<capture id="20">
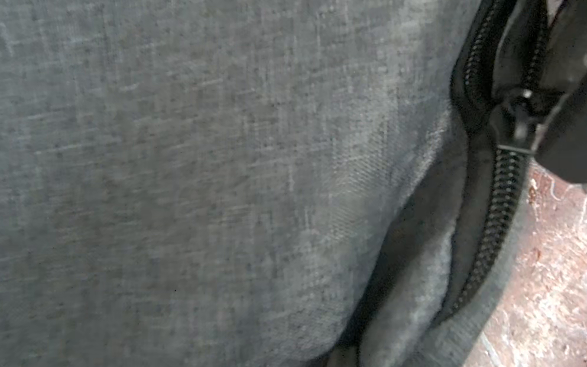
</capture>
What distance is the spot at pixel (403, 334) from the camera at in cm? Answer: about 8.0 centimetres
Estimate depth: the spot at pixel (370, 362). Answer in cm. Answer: about 8.0 centimetres
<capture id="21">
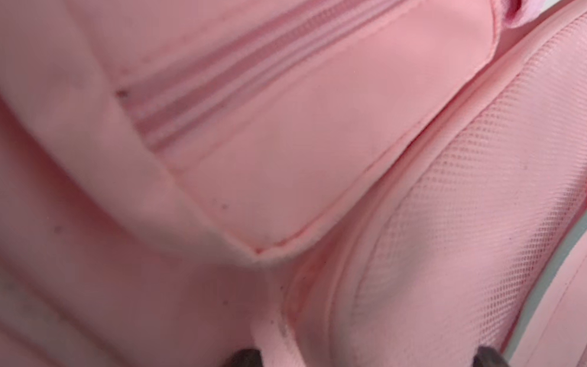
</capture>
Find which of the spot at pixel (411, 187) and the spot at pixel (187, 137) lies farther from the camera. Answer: the spot at pixel (411, 187)
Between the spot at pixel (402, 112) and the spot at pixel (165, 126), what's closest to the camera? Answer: the spot at pixel (165, 126)
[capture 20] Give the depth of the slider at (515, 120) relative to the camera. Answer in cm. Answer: about 8.0 centimetres
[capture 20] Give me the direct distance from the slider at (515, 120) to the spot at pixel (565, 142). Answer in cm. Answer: about 1.1 centimetres
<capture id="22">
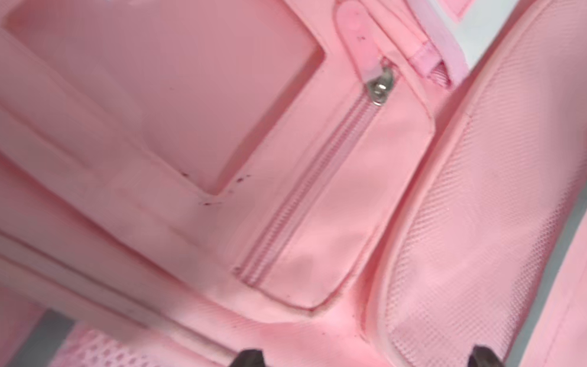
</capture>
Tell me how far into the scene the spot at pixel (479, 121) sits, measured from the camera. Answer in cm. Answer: about 16.8 centimetres
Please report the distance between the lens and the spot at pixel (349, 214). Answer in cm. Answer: about 15.4 centimetres
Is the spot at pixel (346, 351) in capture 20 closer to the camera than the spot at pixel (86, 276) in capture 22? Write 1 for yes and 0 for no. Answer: 1
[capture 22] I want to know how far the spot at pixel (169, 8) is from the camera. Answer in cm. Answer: about 13.7 centimetres
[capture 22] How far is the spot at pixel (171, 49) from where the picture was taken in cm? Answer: about 13.9 centimetres
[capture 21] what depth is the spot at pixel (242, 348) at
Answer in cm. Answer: about 9.8 centimetres
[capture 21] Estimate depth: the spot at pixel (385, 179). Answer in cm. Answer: about 10.0 centimetres
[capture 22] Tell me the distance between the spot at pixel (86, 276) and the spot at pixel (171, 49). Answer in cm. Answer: about 7.0 centimetres
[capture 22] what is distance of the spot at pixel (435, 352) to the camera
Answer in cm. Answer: about 17.2 centimetres
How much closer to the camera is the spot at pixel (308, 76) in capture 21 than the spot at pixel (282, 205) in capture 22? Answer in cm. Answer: 6.7 centimetres
